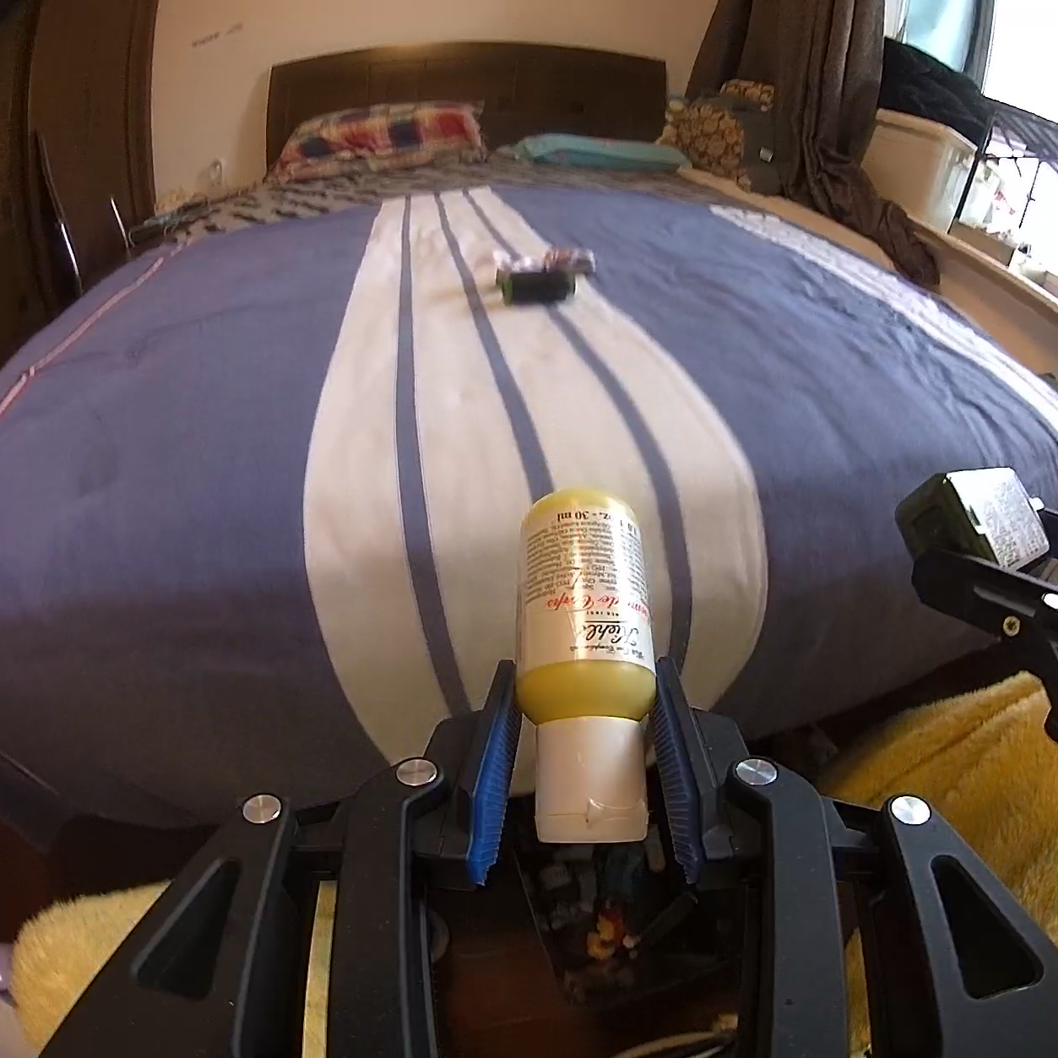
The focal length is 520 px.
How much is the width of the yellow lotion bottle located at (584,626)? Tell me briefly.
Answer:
Maybe 2.8 cm.
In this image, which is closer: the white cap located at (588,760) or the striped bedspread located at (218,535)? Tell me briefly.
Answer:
The white cap is in front.
